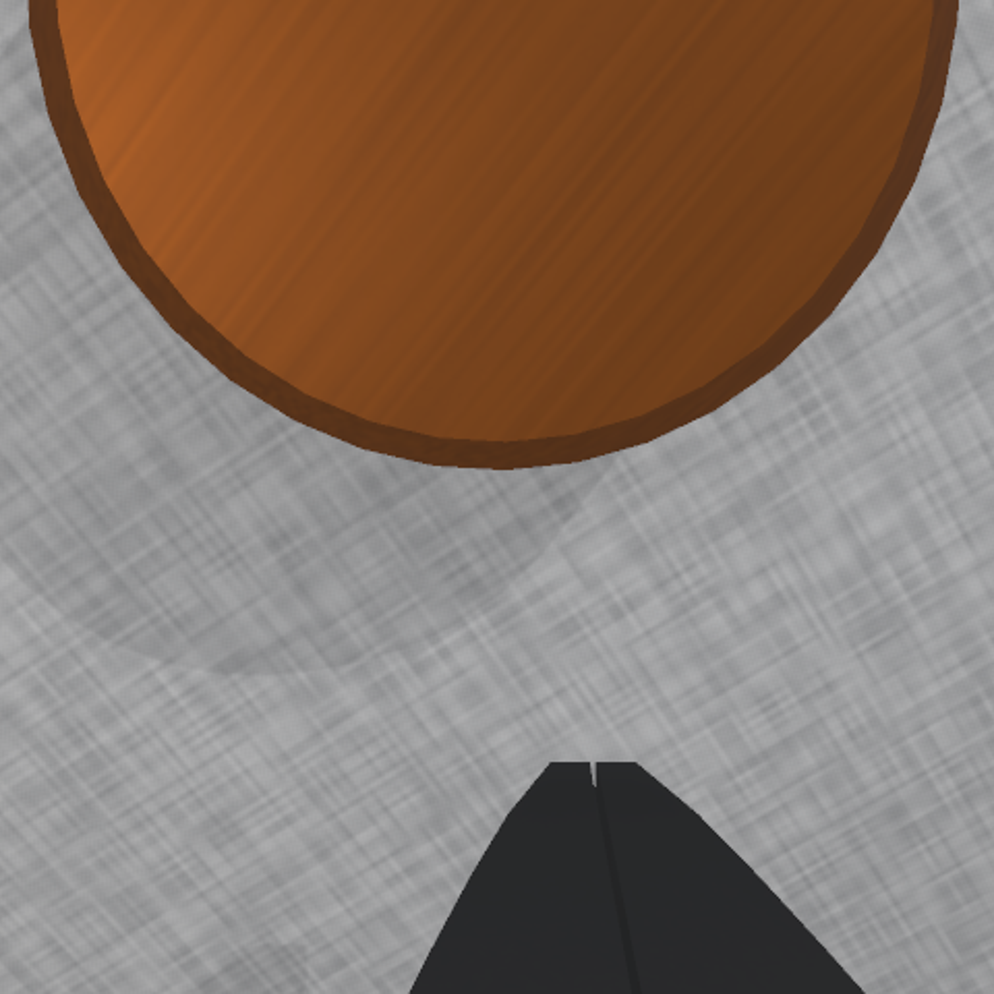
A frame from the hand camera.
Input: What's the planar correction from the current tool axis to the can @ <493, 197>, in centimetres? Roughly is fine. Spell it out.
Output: One centimetre to the left; six centimetres up.
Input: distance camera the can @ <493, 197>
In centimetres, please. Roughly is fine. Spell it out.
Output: Ten centimetres.
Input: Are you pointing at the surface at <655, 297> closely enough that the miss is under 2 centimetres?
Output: No.
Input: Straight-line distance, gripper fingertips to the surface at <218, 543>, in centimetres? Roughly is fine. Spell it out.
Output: Six centimetres.
